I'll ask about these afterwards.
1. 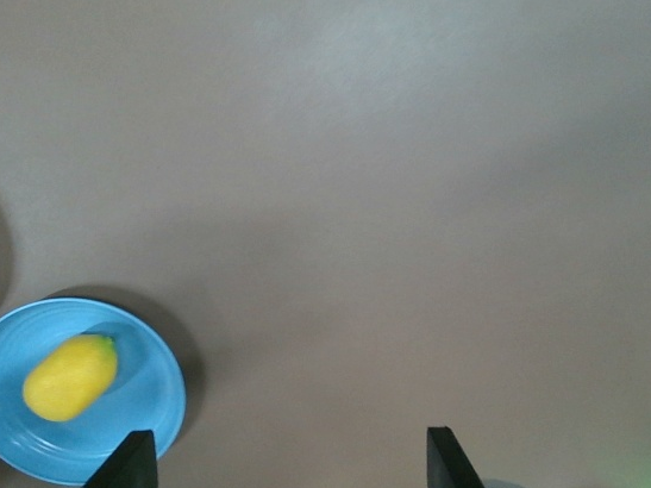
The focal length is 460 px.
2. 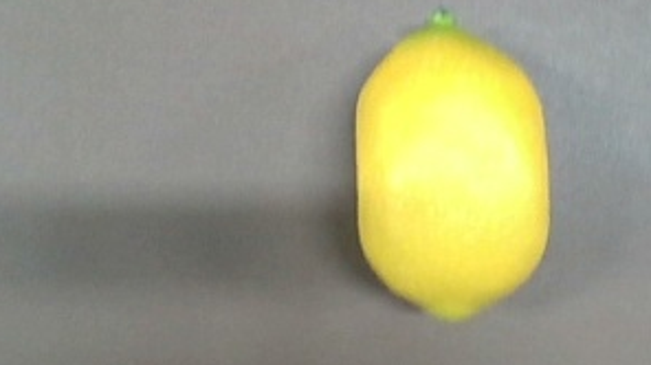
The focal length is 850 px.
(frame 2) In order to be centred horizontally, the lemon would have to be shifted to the left.
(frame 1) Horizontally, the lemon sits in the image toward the left.
